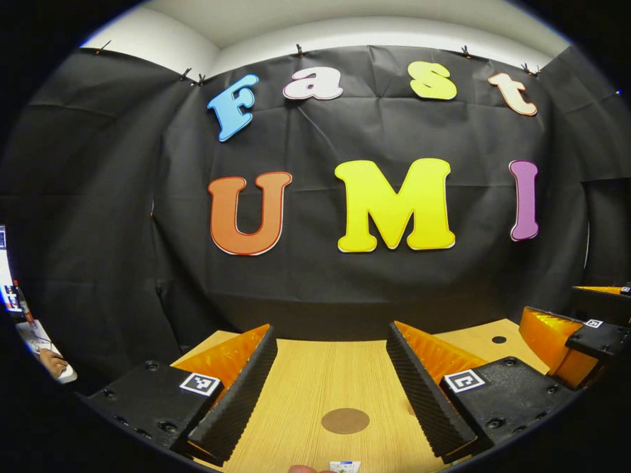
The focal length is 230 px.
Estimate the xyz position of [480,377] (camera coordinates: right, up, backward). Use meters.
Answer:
(0.061, -0.062, -0.052)

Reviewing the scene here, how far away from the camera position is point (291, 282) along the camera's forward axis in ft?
2.07

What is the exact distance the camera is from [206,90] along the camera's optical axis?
26.96 inches

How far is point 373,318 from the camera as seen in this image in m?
0.60

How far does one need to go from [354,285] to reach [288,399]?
38.7 cm

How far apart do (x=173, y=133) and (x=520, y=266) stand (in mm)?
1380

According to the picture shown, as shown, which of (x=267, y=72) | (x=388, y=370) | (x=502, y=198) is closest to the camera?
(x=388, y=370)

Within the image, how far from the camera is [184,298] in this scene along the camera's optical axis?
0.68m

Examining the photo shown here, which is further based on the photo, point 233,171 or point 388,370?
point 233,171

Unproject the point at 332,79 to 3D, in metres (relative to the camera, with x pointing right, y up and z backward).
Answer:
(0.045, 0.624, -0.611)

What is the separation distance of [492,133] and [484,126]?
1.70 inches

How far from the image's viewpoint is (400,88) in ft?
1.89

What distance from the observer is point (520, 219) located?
49.1cm

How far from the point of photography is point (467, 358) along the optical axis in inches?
2.96

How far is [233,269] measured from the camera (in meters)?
0.65

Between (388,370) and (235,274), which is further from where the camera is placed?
(235,274)

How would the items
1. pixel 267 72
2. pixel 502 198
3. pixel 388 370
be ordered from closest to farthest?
1. pixel 388 370
2. pixel 502 198
3. pixel 267 72

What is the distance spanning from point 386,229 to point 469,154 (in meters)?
0.40

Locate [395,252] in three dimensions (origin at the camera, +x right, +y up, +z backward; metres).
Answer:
(0.221, -0.049, -0.600)

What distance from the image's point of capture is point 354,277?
61.0 centimetres

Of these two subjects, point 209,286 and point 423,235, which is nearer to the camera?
point 423,235

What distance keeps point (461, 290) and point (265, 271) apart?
601 millimetres

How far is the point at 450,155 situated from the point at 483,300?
54.0 cm
